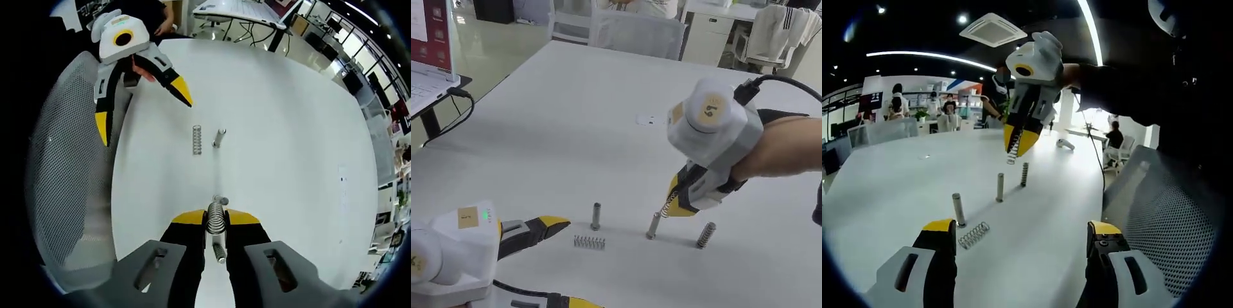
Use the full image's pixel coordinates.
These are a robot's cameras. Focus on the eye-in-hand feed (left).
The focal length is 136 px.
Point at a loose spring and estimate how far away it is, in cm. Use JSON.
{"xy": [197, 140], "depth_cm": 24.5}
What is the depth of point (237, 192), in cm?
22.5
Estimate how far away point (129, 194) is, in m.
0.20
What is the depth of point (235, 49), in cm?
36.0
